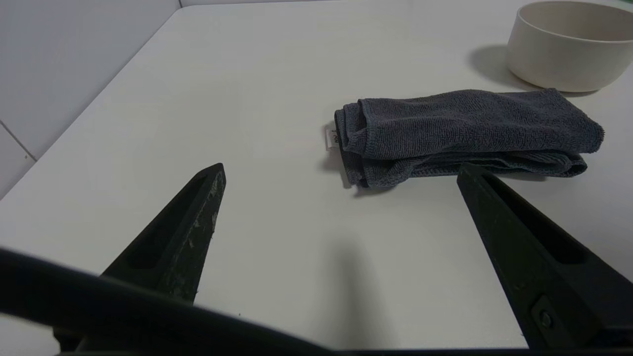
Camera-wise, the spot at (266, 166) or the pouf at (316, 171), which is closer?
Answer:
I can't see the pouf here.
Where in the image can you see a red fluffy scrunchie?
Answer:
I don't see the red fluffy scrunchie anywhere in the frame.
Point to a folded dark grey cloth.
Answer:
(465, 133)
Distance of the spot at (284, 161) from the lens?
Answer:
31.1 cm.
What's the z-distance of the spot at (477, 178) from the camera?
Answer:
11.7 cm.
